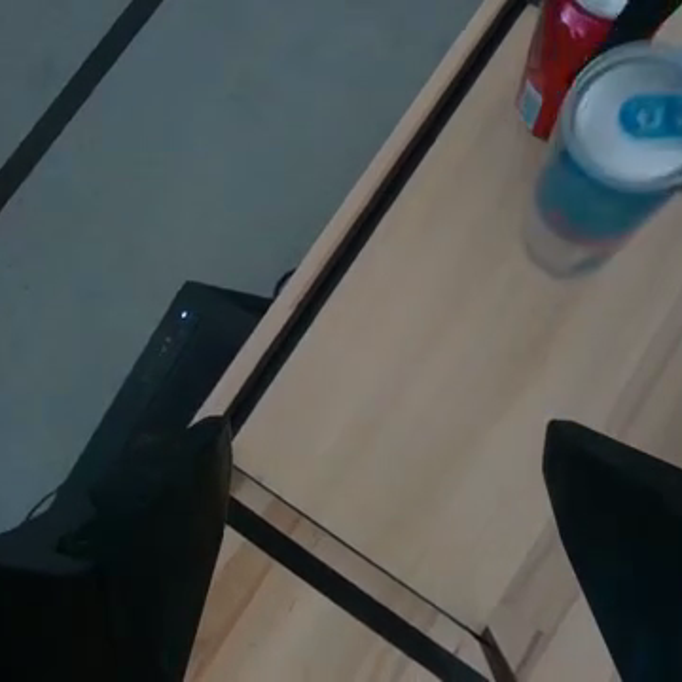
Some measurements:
Operator: Give the along-axis distance from the fingertip plane to the red can at (x=574, y=35). [centimeters] No need to be exact. Digits only.
Robot: 27
Operator: Find the gripper displacement, left-right and up-down in the camera view, that aligns it with the red can at (x=574, y=35). [centimeters] No need to be exact.
Robot: right by 11, up by 10
